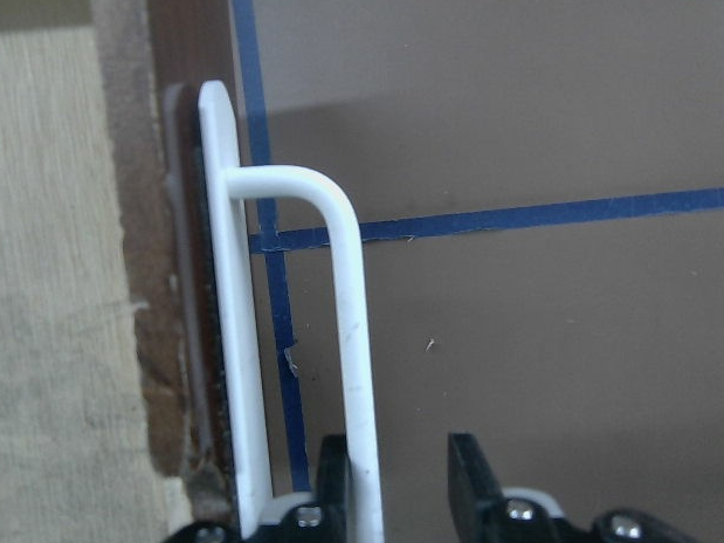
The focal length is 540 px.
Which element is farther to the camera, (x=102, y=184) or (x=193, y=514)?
(x=102, y=184)

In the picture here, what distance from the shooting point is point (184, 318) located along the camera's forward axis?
121 mm

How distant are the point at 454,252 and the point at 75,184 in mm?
165

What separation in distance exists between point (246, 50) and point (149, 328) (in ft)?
0.615

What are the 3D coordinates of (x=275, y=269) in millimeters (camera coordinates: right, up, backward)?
(-44, 1, -274)

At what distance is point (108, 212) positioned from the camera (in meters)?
0.174

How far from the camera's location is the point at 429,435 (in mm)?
274

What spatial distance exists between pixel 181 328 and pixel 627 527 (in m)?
0.099

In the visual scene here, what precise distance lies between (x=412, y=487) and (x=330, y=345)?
0.084 m

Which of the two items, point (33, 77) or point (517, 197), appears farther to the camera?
point (517, 197)

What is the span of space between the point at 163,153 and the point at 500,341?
19.5cm

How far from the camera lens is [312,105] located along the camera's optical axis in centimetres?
26.3

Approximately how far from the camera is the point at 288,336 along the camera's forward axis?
10.92 inches

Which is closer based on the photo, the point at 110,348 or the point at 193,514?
the point at 193,514

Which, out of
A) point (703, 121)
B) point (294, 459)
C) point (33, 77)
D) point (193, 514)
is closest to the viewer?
point (193, 514)

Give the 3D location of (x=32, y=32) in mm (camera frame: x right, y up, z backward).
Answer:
(-101, 74, -165)

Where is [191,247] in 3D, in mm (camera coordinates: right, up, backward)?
(-39, 5, -122)

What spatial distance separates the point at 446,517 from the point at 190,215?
224mm

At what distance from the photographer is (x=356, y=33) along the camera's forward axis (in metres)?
0.257

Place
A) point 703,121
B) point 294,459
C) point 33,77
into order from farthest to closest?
point 294,459, point 703,121, point 33,77

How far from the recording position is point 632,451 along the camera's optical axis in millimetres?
264

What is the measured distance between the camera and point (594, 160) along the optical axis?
251mm

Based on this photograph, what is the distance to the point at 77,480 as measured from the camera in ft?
0.589
